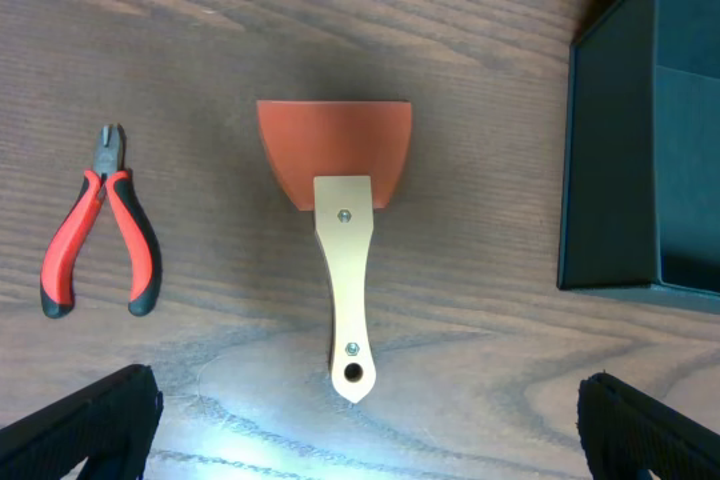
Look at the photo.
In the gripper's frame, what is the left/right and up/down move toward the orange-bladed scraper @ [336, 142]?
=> Left: 2.1 centimeters; up: 1.0 centimeters.
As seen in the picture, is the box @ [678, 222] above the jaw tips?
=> Yes.
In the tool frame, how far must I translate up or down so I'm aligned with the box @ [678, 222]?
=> Down: 4.8 centimeters.
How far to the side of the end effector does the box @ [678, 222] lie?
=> Right: 21.5 centimeters.
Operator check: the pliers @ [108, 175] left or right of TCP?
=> Left.
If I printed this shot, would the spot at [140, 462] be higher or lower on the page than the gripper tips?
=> Lower.
